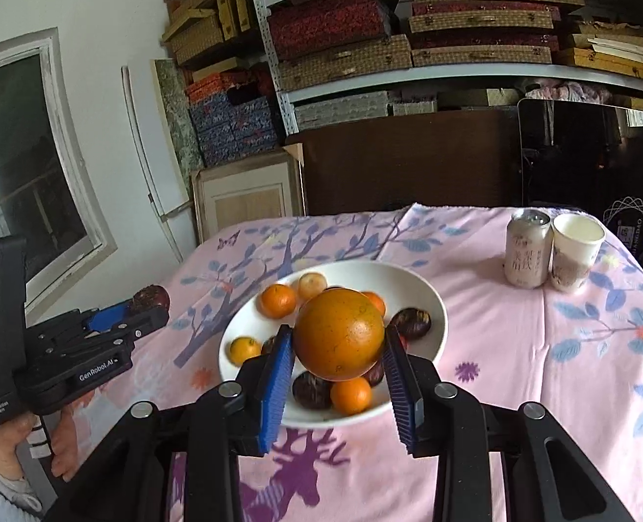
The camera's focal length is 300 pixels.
Depth of the spot at pixel x=115, y=141 from the viewer?

~1088 mm.

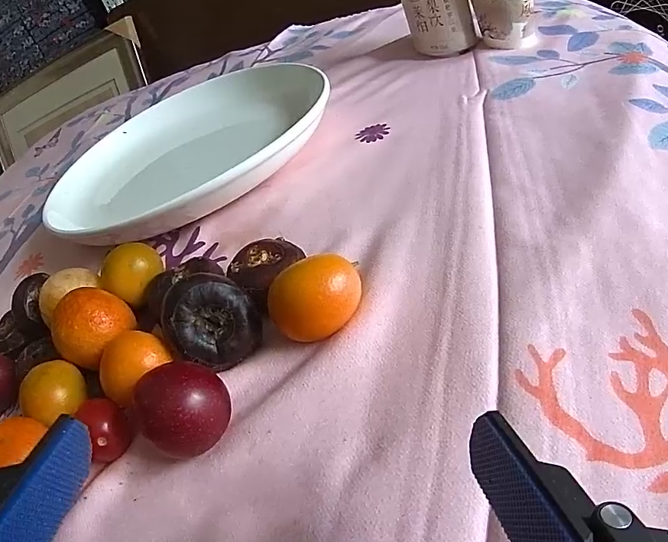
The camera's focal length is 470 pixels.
Depth of the spot at pixel x=337, y=291 from the viewer?

~192 mm.

